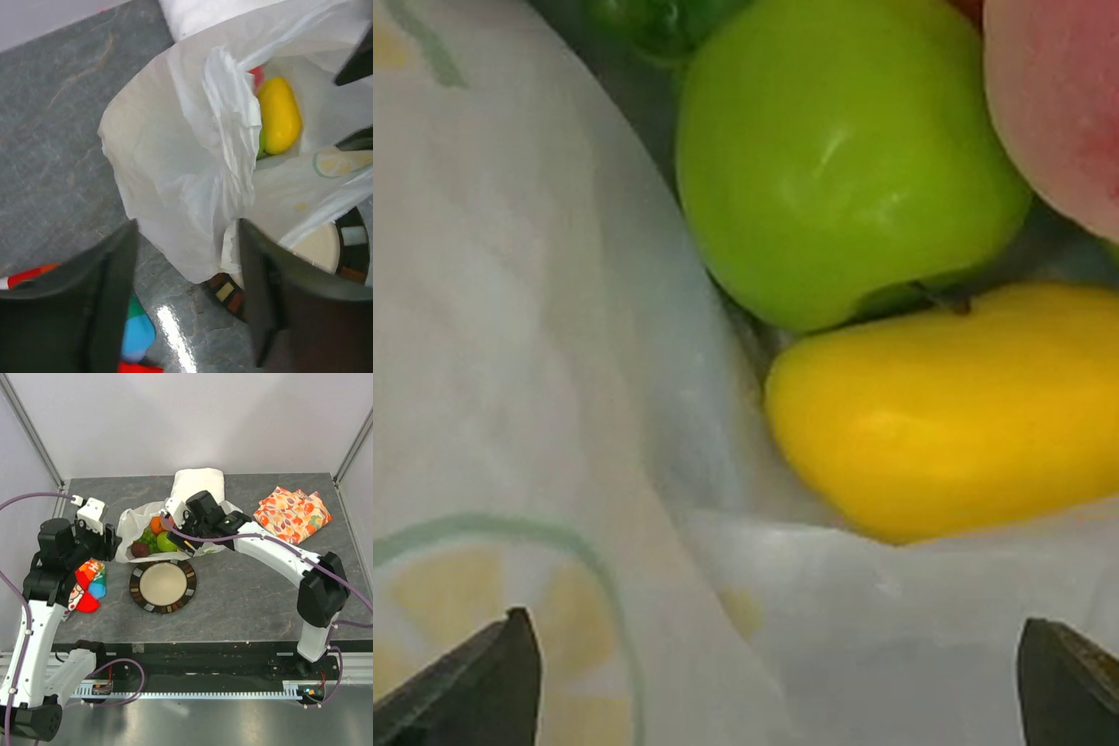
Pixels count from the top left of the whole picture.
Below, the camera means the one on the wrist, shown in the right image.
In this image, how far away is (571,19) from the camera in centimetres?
28.9

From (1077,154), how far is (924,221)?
0.121 ft

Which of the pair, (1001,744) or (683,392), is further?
(683,392)

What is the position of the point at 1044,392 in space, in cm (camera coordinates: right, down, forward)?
(6.8, 0.4, 25.4)

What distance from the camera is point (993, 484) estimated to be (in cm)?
25.0

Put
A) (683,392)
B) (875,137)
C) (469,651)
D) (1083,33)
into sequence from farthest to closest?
(683,392) → (875,137) → (1083,33) → (469,651)

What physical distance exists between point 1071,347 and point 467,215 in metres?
0.14

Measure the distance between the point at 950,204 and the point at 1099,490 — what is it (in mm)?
73

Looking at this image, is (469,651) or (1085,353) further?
(1085,353)

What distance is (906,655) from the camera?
0.24 m

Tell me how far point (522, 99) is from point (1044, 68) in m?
0.10

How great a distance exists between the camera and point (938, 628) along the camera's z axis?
0.24 metres

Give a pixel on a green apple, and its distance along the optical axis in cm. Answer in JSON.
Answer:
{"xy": [851, 137], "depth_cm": 23.8}

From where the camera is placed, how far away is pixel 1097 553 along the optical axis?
0.24 metres

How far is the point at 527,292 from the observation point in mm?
207

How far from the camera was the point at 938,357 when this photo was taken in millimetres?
257

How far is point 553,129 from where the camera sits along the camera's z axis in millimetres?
245

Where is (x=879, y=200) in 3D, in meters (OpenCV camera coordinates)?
(0.028, -0.035, 0.240)
